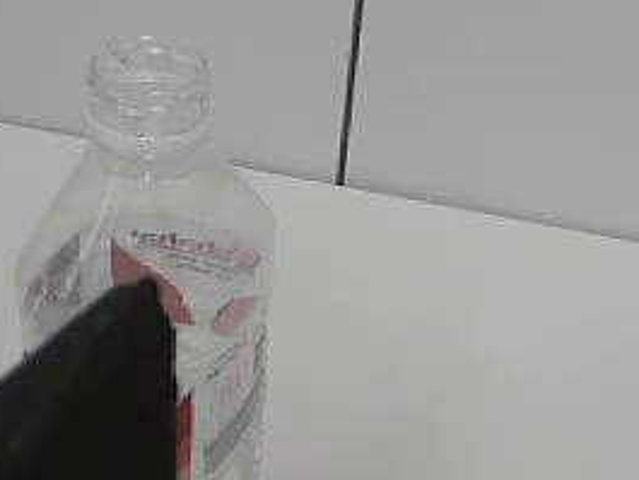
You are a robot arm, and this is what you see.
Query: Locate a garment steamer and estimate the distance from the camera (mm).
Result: There isn't a garment steamer in this view.
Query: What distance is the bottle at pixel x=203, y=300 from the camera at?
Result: The bottle at pixel x=203, y=300 sits about 319 mm away.
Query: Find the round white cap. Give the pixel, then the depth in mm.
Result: I can't tell, because I don't see any round white cap.
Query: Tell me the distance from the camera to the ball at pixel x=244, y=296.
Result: I don't see any ball in this image.
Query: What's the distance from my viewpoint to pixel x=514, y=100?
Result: 579 mm or so.
